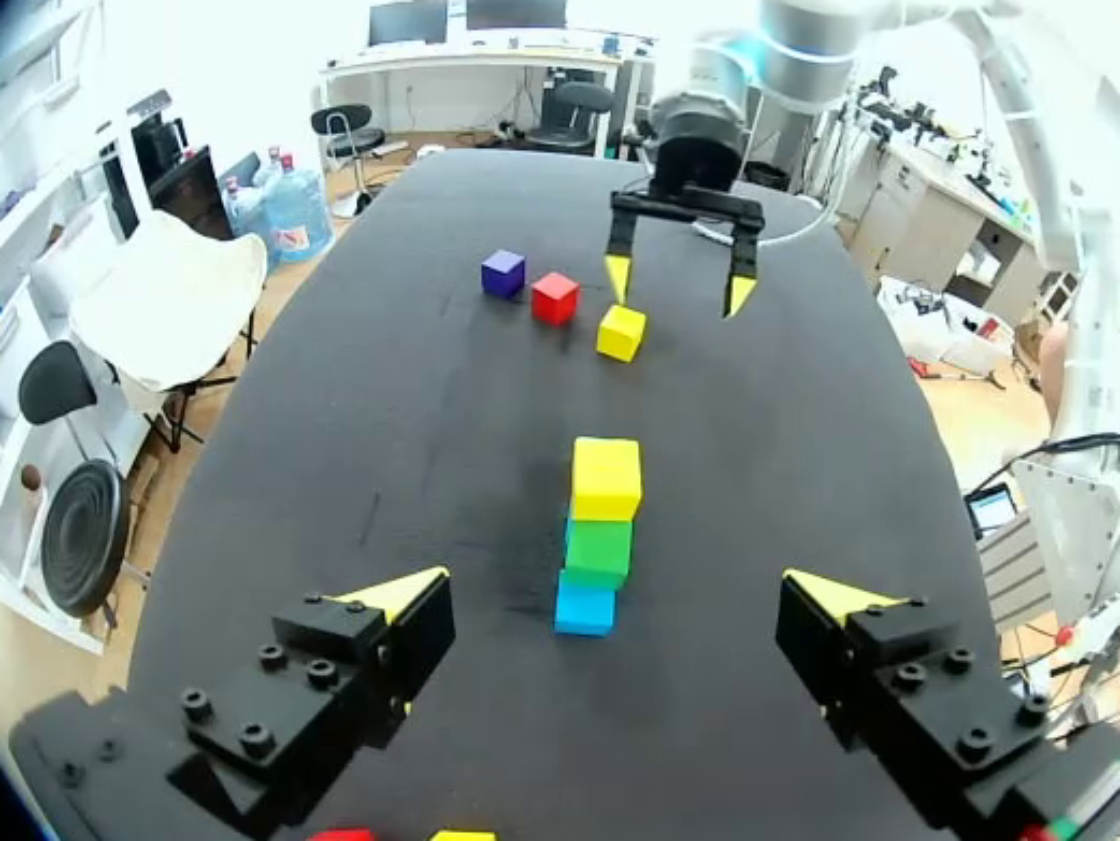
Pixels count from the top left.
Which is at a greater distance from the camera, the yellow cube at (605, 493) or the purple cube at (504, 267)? purple cube
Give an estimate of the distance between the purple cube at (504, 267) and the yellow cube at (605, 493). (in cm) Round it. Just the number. 27
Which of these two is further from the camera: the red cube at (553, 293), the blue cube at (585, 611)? red cube
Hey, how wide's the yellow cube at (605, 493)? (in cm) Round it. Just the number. 3
